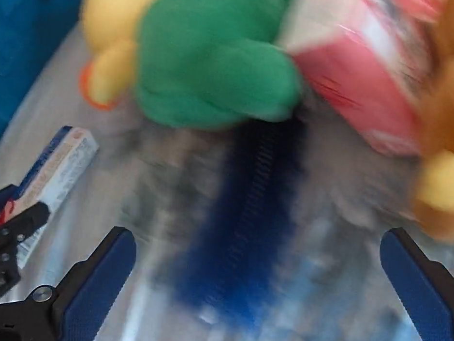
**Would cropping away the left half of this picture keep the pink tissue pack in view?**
yes

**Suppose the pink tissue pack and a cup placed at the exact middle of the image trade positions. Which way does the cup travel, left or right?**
right

